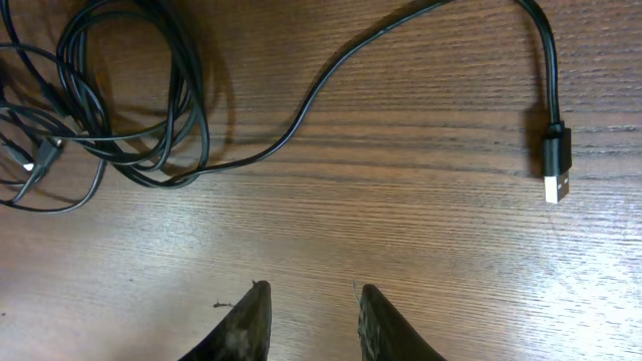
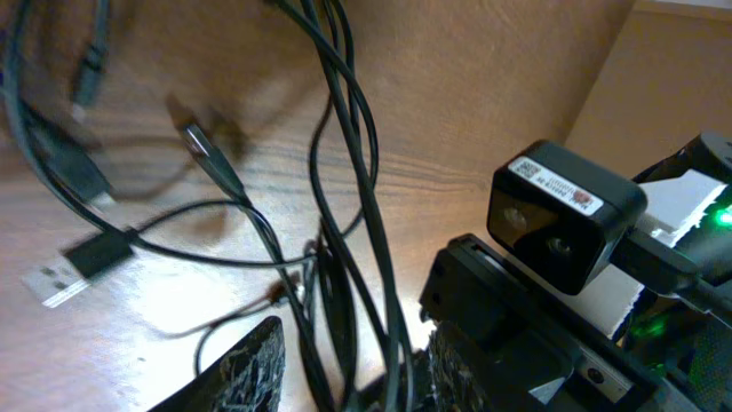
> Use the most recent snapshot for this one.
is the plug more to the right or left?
left
